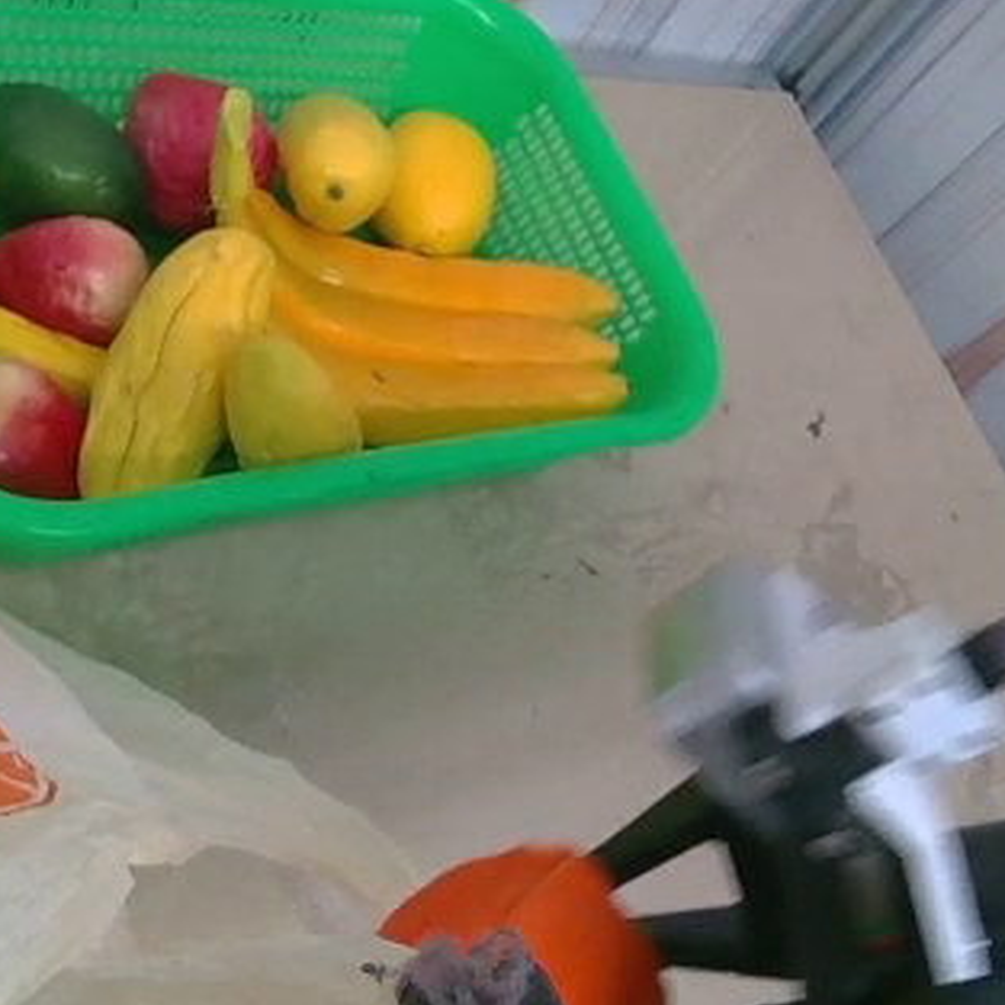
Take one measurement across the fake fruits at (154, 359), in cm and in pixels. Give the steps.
Physical size: about 4.4 cm
Edge pixels: (114, 345), (225, 385)
Size in the image = sqrt((225 - 114)^2 + (385 - 345)^2) = 118 px
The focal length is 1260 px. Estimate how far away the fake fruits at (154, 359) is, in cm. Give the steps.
Depth = focal length * physical size / size in the image = 1260 * 4.4 / 118 = 47.0 cm
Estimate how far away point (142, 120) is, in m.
0.539
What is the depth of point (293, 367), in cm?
43.8
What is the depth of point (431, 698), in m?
0.542
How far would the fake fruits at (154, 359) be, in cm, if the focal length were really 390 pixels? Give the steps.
Depth = focal length * physical size / size in the image = 390 * 4.4 / 118 = 14.5 cm
